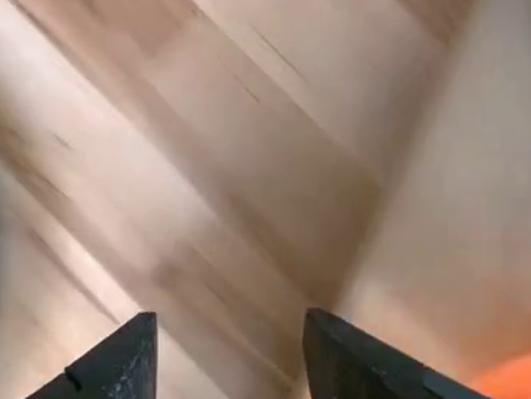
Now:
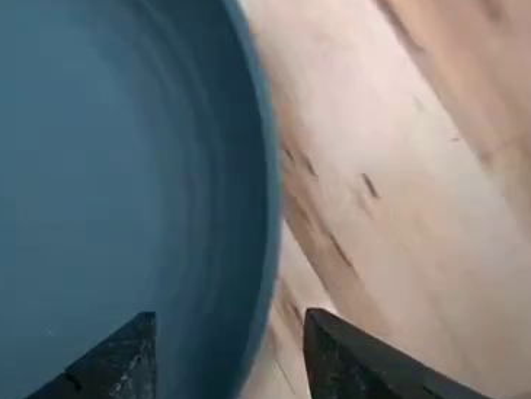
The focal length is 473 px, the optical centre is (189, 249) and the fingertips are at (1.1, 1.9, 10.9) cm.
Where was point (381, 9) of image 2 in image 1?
[23, 14]
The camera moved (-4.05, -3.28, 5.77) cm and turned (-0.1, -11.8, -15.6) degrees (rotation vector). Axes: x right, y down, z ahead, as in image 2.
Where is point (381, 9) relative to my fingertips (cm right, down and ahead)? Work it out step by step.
In image 1: (23, 14)
Lens distortion: small
Corrected for the turn = (23, 14) rotated by (0.1, 11.8, 15.6) degrees = (191, -1)
Shift in x = 191 - 381 = -190 px
Pixels from centre = 191 - 189 = 2 px
Depth = (focal length · move right - pixels from centre · move ahead) / shift = (473 · (-4.05) - 2 · 5.77) / (-190) = (-1915.65 - 11.54) / (-190) = -1927.19 / (-190) = 10.1 cm
Right of the camera = (x - centre x) · depth / focal length = (381 - 189) · 10.1 / 473 = 4.1 cm
Down from the camera = (y - centre y) · depth / focal length = (9 - 249) · 10.1 / 473 = -5.1 cm
From the fingertips = (right, down, depth) - fingertips = (4.1, -5.1, 10.1) - (1.1, 1.9, 10.9) = (3.0, -7.0, -0.8) cm
If I closed now, would that point be between the fingertips? no
